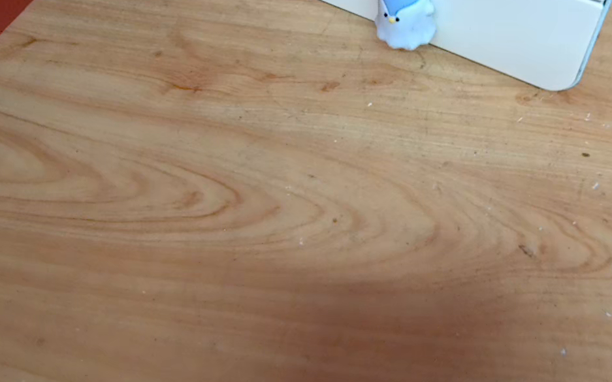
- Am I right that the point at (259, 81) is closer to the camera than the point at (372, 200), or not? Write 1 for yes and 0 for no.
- 0
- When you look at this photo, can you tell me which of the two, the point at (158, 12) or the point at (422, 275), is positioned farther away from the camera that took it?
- The point at (158, 12) is more distant.
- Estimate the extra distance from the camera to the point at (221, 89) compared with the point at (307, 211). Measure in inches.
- 1.7 inches farther.
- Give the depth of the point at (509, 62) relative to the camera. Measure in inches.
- About 7.5 inches.
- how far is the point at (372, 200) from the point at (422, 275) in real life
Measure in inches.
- Looks like 1.5 inches.
